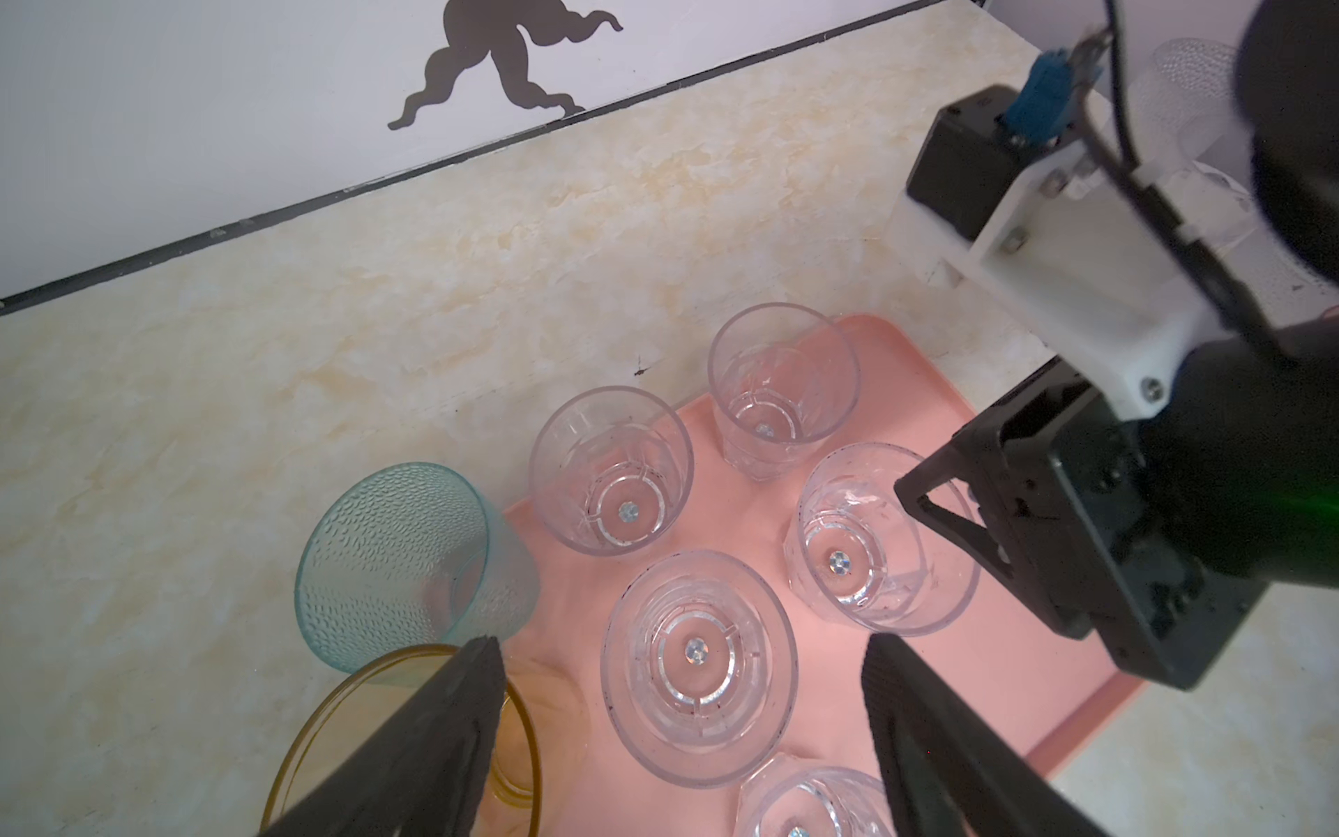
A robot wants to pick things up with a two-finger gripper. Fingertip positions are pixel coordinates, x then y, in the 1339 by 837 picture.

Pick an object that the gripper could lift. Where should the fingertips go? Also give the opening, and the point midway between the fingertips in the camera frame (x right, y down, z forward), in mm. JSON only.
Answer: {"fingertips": [[713, 613], [736, 548]], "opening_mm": 33, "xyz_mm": [25, 88, 242]}

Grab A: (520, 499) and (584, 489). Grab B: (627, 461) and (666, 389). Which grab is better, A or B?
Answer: B

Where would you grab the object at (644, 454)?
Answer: [[657, 500], [717, 469]]

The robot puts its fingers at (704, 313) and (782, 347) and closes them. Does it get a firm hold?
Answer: No

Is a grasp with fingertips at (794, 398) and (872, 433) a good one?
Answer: Yes

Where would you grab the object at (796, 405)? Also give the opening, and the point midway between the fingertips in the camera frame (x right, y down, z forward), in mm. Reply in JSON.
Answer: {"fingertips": [[788, 417], [879, 422]], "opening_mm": 54, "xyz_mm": [93, 12, 279]}

